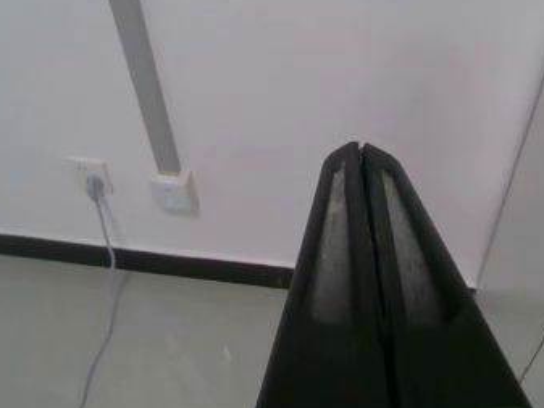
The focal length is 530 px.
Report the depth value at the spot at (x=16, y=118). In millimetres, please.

777 mm.

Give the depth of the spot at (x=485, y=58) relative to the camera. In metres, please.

0.589 m.

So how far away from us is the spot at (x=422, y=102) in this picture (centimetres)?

64.3 cm.

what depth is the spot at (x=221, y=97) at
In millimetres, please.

691 mm.

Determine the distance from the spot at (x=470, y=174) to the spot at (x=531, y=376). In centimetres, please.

26.7 cm.

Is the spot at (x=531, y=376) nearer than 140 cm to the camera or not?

Yes.

